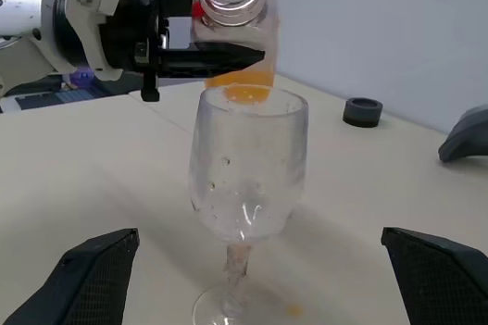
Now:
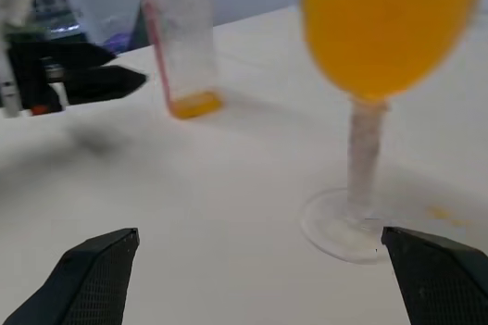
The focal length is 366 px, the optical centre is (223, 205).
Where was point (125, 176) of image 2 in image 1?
[56, 247]
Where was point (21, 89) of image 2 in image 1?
moved
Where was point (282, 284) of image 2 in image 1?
out of view
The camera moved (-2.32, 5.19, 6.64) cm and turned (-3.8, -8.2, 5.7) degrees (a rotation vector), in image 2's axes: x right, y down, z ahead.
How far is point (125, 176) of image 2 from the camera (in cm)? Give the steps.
Match in image 1: (56, 247)
Lens distortion: small
Corrected for the turn = (56, 247) rotated by (3.8, 8.2, -5.7) degrees = (120, 234)
Shift in y = 234 − 176 = 58 px
Pixels from centre = 234 − 205 = 29 px
Depth = (focal length × move down − pixels from centre × move ahead) ÷ shift = (366 × 5.19 − 29 × 6.64) ÷ 58 = (1899.54 − 192.56) ÷ 58 = 1706.98 ÷ 58 = 29.4 cm
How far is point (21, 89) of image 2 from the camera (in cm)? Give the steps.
Match in image 1: it moved, so can't triangulate
Estimated depth ≈ 28.5 cm
